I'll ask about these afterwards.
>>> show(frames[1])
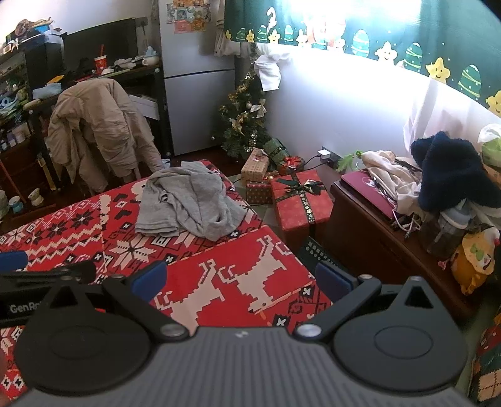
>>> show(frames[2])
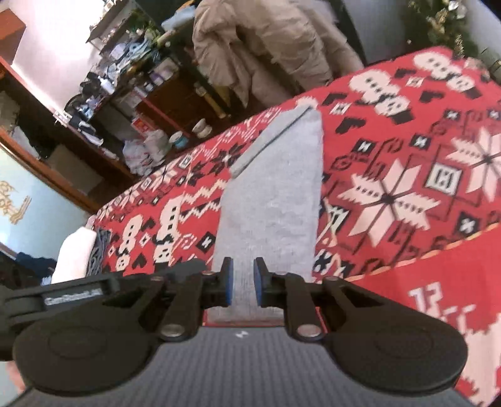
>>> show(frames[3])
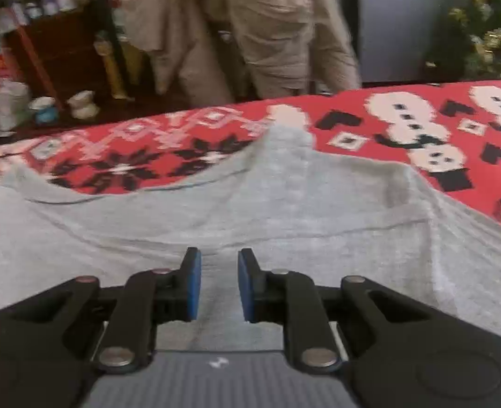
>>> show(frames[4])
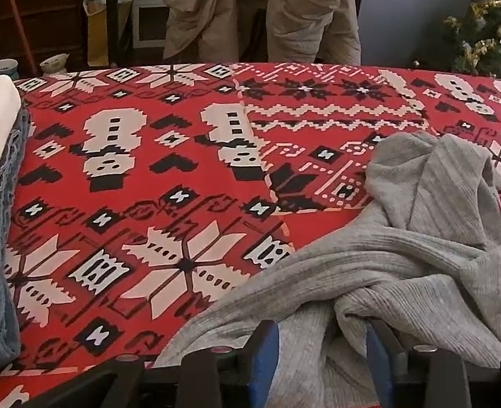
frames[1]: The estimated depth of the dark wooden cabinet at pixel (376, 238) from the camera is 47.4 centimeters.
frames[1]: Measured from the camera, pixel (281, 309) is 31.0 centimeters away.
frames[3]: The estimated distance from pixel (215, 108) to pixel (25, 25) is 147.8 centimeters.
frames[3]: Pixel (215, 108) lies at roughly 33.5 centimeters from the camera.
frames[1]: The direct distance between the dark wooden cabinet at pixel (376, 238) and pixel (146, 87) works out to 152.3 centimeters.
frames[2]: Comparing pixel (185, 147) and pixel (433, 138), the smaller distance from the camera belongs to pixel (433, 138).
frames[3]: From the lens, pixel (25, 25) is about 117.6 centimeters away.
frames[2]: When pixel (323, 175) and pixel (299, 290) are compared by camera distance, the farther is pixel (323, 175).
